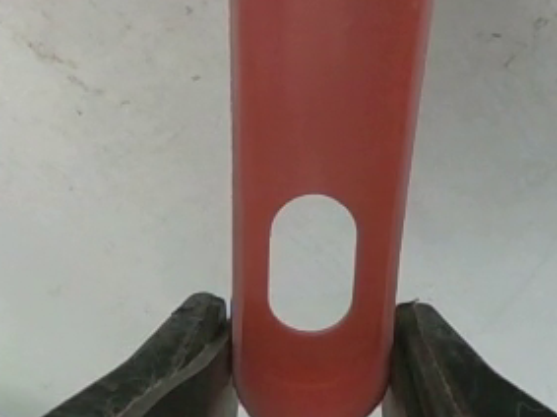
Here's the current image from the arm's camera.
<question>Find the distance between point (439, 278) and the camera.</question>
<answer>247 mm</answer>
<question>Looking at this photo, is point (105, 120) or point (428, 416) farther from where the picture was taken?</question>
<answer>point (105, 120)</answer>
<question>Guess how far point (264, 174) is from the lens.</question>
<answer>121 mm</answer>
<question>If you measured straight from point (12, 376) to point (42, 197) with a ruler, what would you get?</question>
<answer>79 mm</answer>
